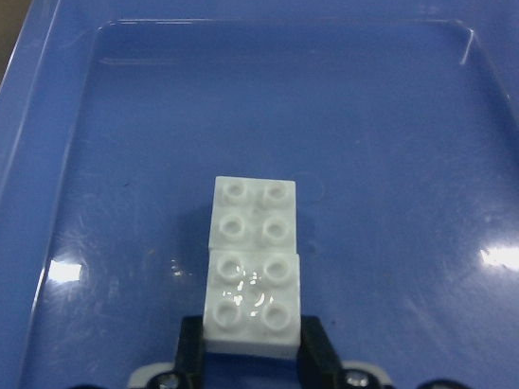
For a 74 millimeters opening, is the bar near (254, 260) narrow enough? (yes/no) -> Yes
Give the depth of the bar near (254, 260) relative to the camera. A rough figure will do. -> 15 centimeters
